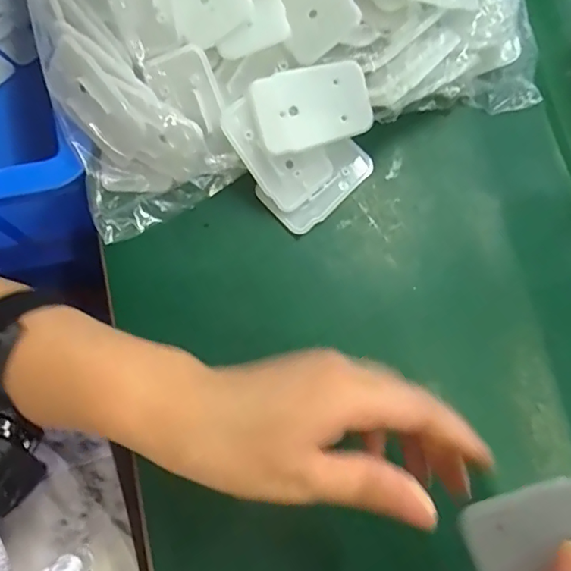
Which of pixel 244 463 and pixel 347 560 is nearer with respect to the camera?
pixel 244 463

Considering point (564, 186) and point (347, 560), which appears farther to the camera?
point (564, 186)

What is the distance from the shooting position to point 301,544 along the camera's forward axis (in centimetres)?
29.5

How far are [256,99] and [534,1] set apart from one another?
228 mm

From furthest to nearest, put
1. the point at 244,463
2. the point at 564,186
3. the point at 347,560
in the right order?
the point at 564,186 → the point at 347,560 → the point at 244,463

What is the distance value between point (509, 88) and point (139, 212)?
244 millimetres

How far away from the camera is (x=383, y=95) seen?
29.2cm

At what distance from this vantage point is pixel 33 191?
29.6 centimetres

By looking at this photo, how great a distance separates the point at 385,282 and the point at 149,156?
0.526 ft

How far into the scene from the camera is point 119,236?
0.307 meters

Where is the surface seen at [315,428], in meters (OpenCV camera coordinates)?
(0.011, 0.055, 0.196)

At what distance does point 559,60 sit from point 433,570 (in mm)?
343

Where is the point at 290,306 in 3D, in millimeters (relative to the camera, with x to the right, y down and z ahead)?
(3, 13, 315)

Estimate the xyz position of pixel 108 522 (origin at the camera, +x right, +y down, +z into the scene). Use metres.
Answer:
(-0.107, 0.143, 0.305)

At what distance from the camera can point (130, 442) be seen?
21.1 cm

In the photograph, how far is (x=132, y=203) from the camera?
0.308 m

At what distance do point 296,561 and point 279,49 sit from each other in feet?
0.961

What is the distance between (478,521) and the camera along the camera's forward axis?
0.208 metres

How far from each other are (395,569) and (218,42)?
1.034 feet

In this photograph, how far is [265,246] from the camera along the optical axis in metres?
0.314

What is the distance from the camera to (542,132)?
328 millimetres

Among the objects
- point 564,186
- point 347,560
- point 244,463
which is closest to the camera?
point 244,463
